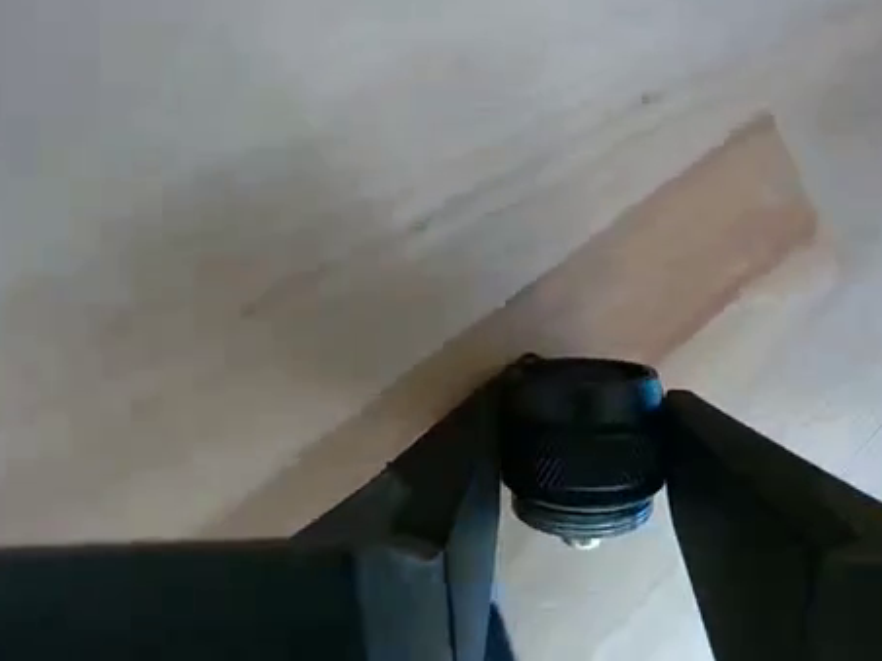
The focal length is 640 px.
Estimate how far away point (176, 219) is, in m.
0.09
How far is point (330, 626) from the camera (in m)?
0.04
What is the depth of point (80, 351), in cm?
8.5
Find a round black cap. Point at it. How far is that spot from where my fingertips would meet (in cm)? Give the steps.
Where the fingertips would meet: pixel (596, 419), depth ≈ 10.9 cm
Round black cap: pixel (582, 455), depth ≈ 9.6 cm
Ahead = object depth - fingertip depth = 9.6 - 10.9 = -1.3 cm
Right of the fingertips ≈ -0.3 cm
Down from the fingertips ≈ 0.3 cm
Straight-line distance = sqrt(ahead^2 + right^2 + down^2) = sqrt((-1.3)^2 + (-0.3)^2 + 0.3^2) = 1.4 cm
